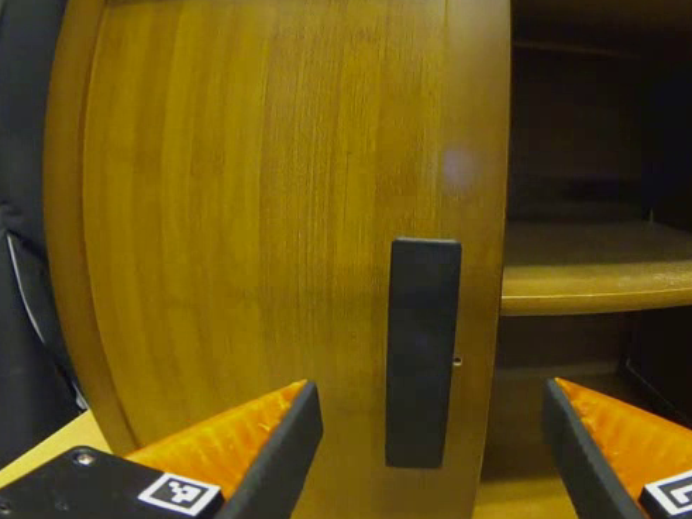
**Question:** Say how far pixel x=65, y=124 is from pixel x=148, y=459. Report lengths in centimeters.
**Answer:** About 23.0 cm apart.

**Question:** Does pixel x=350, y=459 fall at a range of less than 50 cm from the camera? Answer yes or no.
**Answer:** Yes

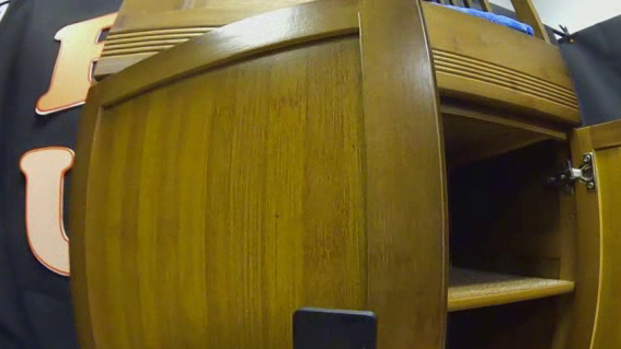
**Question:** Say how far pixel x=572, y=131 is from pixel x=110, y=128. Report lengths in centimeters.
**Answer:** About 50.0 cm apart.

**Question:** Does pixel x=240, y=253 fall at a range of less than 31 cm from the camera? Answer yes or no.
**Answer:** Yes

